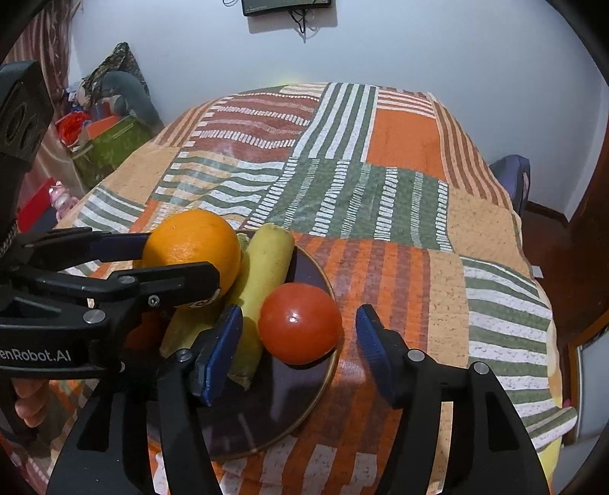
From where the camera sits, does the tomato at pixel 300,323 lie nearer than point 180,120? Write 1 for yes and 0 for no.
1
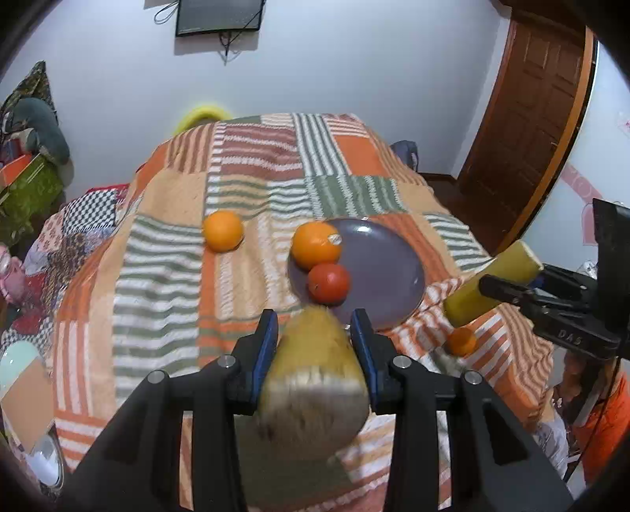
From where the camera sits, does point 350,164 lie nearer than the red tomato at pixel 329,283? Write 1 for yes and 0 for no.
0
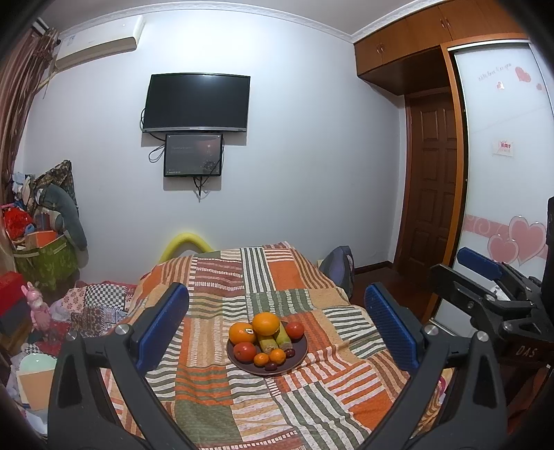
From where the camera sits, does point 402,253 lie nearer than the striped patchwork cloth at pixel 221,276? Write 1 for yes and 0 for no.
0
